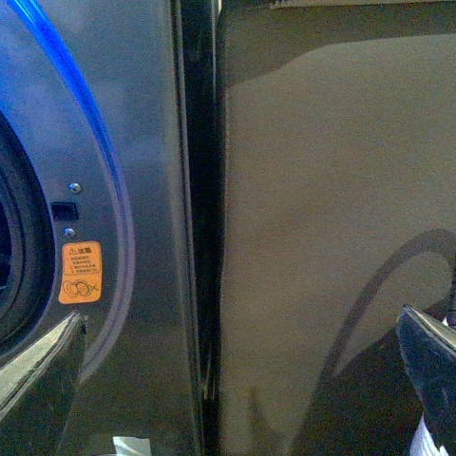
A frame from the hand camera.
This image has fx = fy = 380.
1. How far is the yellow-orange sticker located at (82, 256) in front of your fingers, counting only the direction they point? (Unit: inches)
6.7 in.
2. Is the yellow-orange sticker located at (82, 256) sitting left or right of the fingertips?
It's left for the yellow-orange sticker located at (82, 256).
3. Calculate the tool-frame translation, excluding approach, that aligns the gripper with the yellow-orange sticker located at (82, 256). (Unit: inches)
It's 4.0 in left and 3.8 in down in the gripper's frame.
